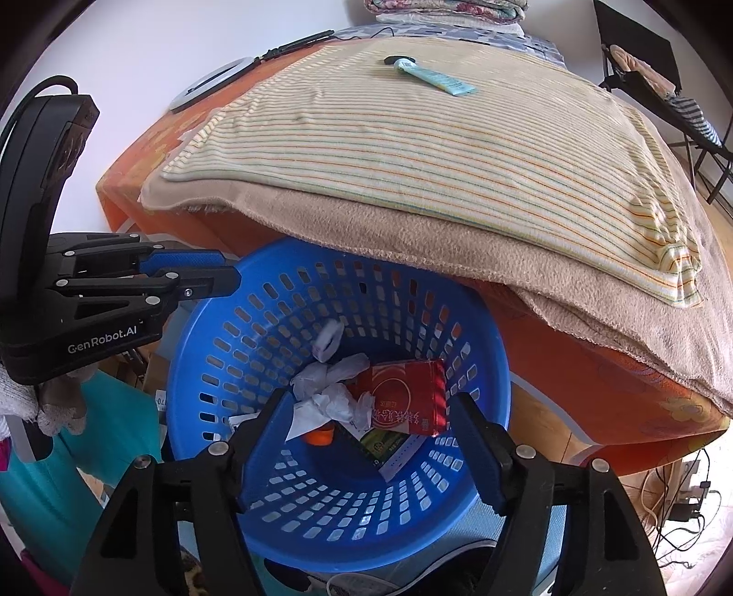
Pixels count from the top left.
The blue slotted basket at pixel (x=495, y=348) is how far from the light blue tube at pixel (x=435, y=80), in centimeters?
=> Best guess: 26.6 centimeters.
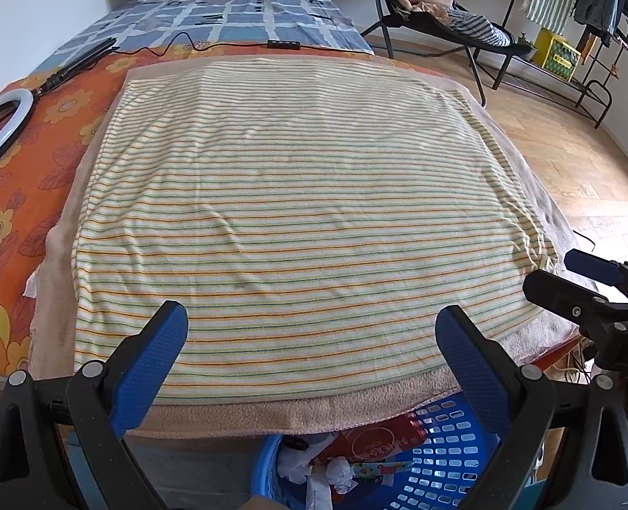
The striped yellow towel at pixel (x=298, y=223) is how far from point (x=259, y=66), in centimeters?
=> Best guess: 31.1 centimeters.
